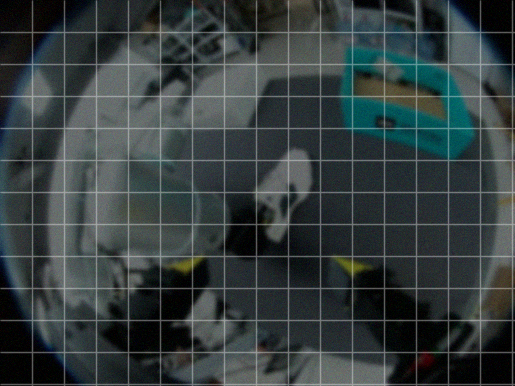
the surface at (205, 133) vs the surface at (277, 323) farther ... The surface at (205, 133).
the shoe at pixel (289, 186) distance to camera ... 0.448 m.
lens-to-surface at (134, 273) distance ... 1.228 m.
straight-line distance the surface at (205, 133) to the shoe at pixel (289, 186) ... 0.609 m.
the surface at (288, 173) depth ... 0.459 m.
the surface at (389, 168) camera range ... 0.388 m.
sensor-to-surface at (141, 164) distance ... 0.132 m.
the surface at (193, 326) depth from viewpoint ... 1.498 m.
